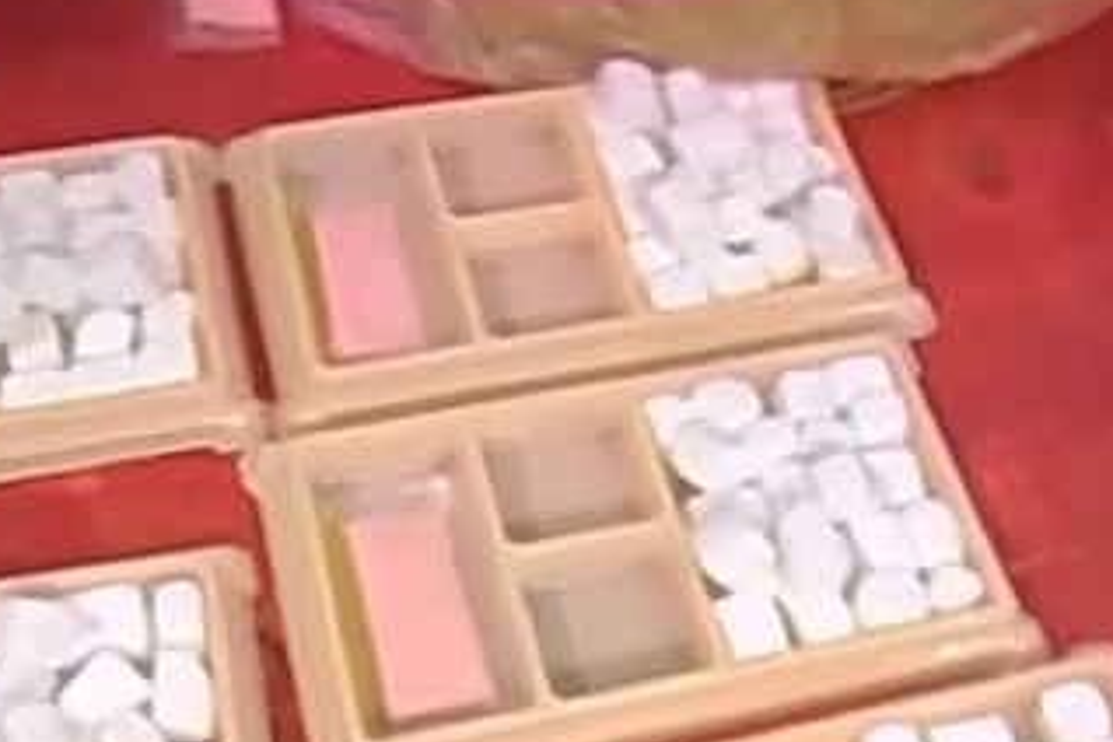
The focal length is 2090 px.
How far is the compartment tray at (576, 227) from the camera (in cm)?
44.6
